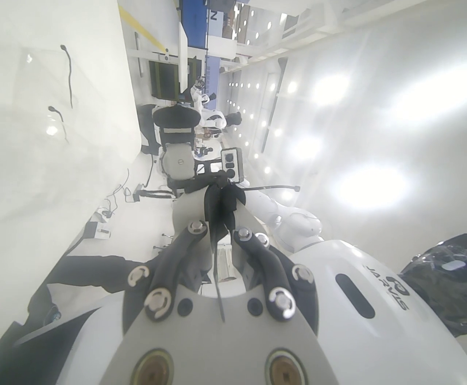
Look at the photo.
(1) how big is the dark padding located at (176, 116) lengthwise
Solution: 5.5cm.
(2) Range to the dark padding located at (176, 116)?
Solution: 19.2cm.
